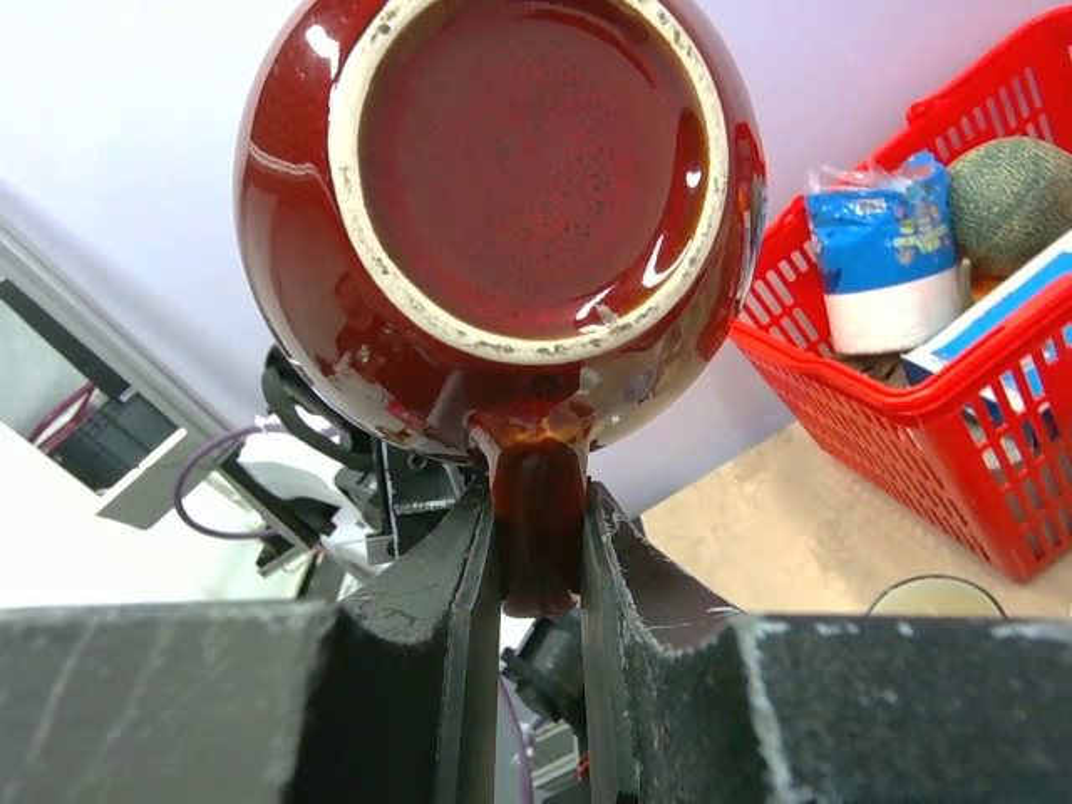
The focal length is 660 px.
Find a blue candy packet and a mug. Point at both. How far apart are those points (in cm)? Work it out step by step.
Blue candy packet: at (880, 225), depth: about 54.7 cm
Mug: at (499, 196), depth: about 9.6 cm
Difference in the image plane: about 31.1 cm
Depth difference = 54.7 - 9.6 = 45.1 cm
Total distance = sqrt(difference in the image plane^2 + depth difference^2) = sqrt(31.1^2 + 45.1^2) = 54.8 cm
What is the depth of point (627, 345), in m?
0.102
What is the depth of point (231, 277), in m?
0.698
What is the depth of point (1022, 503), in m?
0.447
